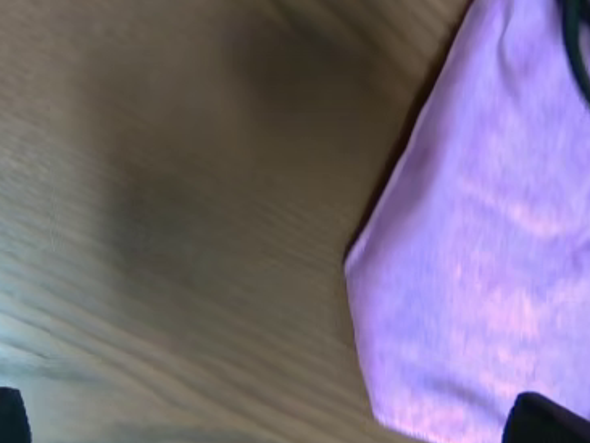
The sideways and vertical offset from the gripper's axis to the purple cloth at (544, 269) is 163mm right and 78mm down.
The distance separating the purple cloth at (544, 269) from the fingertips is 261mm.
